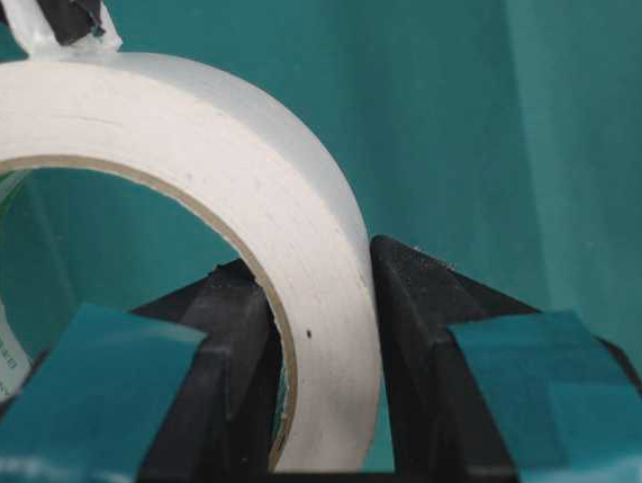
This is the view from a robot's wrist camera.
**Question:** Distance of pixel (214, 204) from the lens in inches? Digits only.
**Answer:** 4.4

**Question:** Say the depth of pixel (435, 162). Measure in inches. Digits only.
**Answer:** 13.4

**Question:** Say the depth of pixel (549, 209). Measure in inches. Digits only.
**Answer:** 13.5

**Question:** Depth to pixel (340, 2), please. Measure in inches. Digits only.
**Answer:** 12.8

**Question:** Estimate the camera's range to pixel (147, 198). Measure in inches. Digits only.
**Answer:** 13.8

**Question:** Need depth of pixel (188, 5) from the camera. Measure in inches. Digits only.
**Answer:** 13.1

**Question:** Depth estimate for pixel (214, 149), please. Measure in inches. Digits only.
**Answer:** 4.2

